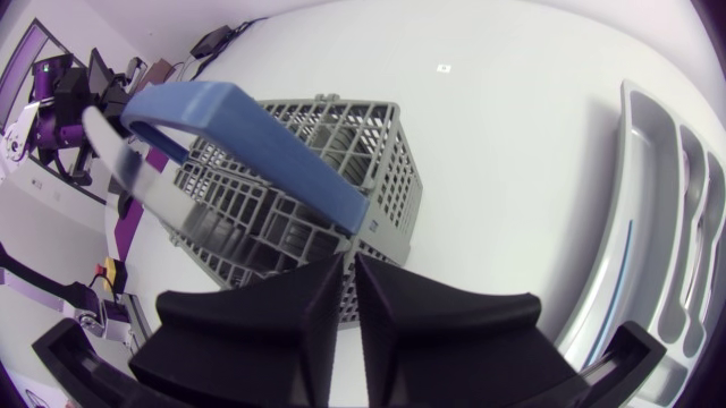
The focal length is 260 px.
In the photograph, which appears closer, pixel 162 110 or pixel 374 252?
pixel 162 110

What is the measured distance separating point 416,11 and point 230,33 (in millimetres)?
756

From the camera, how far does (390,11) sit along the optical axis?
1.382 feet

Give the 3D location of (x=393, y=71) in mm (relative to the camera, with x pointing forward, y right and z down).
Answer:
(337, 58, -170)

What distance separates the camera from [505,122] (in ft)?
0.784

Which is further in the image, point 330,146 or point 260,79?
point 260,79

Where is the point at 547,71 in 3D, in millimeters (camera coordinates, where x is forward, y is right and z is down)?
(237, 253, -155)

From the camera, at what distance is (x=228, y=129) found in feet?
0.210

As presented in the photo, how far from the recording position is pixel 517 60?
26.2 centimetres

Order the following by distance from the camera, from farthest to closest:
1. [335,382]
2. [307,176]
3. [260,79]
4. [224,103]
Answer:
[260,79]
[335,382]
[307,176]
[224,103]

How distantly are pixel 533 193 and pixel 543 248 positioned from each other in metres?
0.054

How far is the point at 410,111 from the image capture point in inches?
11.62

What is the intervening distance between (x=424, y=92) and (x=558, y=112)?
17.1 cm

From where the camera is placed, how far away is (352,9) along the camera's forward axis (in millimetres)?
487

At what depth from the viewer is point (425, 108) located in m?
0.288

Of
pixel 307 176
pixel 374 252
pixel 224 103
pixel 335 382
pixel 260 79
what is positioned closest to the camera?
pixel 224 103

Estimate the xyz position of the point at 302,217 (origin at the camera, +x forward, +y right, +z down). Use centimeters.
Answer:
(13.1, -2.6, 1.4)

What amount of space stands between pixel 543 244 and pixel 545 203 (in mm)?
39

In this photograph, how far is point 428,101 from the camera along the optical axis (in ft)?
0.953

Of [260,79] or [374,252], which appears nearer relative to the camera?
[374,252]

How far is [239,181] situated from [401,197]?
11.0cm

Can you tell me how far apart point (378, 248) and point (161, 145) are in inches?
8.95

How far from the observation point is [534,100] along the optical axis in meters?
0.232
